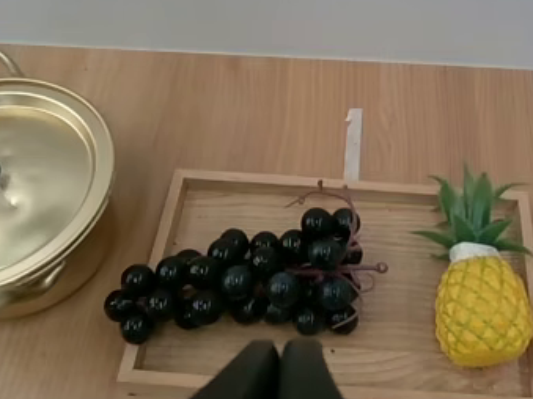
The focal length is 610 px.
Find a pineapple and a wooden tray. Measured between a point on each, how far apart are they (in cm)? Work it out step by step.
Pineapple: at (481, 302), depth ~ 35.2 cm
Wooden tray: at (390, 368), depth ~ 38.8 cm
Gap across the image ~ 6.9 cm
Depth gap = 38.8 - 35.2 = 3.6 cm
Total distance = sqrt(gap across the image**2 + depth gap**2) = sqrt(6.9**2 + 3.6**2) = 7.8 cm
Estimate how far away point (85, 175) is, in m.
0.394
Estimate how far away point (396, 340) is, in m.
0.399
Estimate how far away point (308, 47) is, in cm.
54.4
